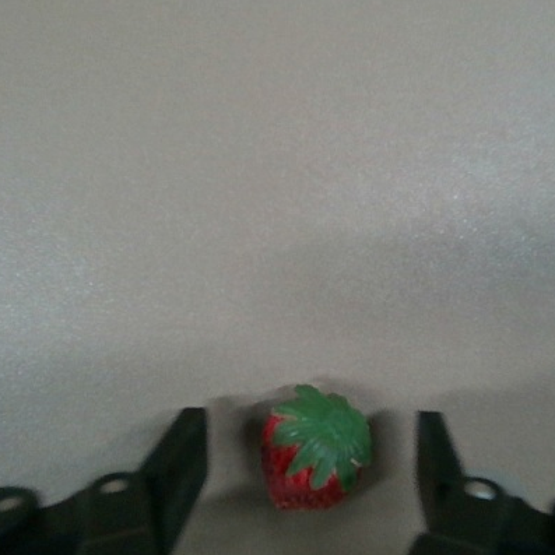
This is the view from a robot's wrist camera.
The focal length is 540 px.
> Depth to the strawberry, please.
roughly 147 millimetres
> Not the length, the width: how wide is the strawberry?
roughly 31 millimetres
